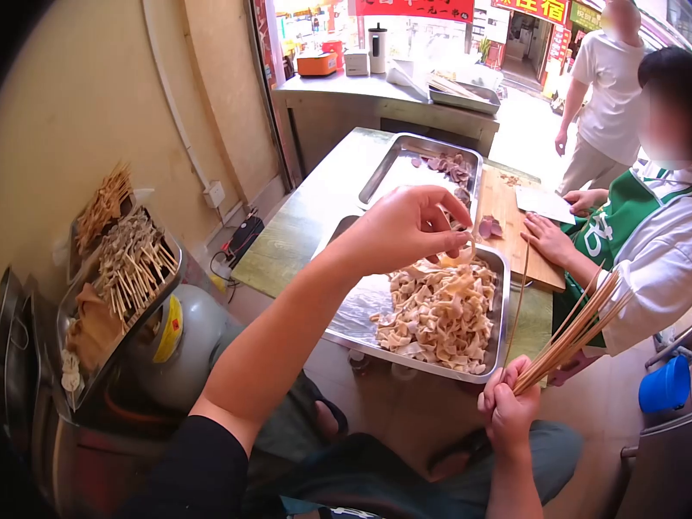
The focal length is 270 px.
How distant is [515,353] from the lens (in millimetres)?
371

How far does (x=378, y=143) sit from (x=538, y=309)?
640 mm

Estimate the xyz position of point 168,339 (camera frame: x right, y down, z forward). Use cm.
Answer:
(-33.5, 14.9, 40.2)

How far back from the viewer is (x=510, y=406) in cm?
23.5

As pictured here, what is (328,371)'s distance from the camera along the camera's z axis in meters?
0.945

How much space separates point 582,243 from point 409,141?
1.849 ft

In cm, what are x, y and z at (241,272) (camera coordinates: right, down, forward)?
(-21.7, 2.7, 52.2)

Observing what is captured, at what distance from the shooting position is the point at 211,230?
110.4 cm

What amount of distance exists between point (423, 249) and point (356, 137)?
68.5 cm

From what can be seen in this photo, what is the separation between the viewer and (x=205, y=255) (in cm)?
101.7

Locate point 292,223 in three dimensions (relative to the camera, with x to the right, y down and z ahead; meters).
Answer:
(-0.120, -0.081, 0.586)

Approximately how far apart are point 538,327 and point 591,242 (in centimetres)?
26.0

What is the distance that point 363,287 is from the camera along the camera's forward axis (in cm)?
47.7

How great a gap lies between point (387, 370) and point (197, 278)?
0.677 metres

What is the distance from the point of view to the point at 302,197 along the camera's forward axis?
0.644 metres

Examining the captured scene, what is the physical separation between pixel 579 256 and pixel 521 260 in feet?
0.438

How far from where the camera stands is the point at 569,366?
56.6cm

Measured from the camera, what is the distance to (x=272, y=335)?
0.230 meters
